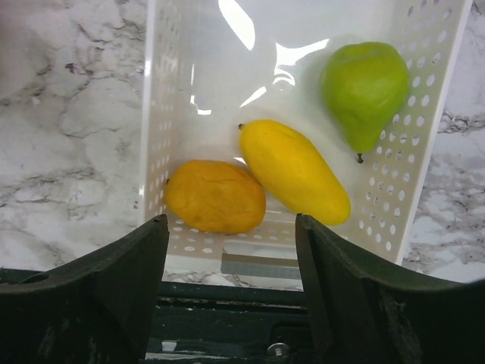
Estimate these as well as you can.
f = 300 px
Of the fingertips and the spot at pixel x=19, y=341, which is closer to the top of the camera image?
the fingertips
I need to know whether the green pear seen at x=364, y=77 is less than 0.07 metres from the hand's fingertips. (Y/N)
N
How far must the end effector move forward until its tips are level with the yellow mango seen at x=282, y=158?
roughly 0.088 metres
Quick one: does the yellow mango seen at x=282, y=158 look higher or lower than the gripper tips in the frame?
higher
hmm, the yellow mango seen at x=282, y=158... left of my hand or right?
right
